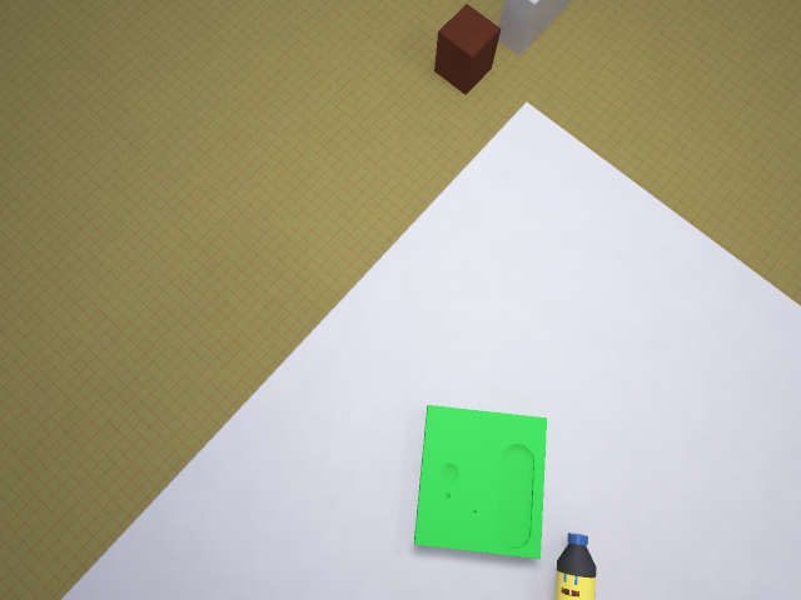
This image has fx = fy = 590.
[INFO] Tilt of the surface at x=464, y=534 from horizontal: 0 degrees
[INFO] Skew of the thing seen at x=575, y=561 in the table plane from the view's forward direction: 7 degrees
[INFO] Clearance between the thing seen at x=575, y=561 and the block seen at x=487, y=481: 2.6 centimeters
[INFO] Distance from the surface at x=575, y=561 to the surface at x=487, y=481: 16.8 centimeters
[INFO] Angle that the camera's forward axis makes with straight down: 14 degrees
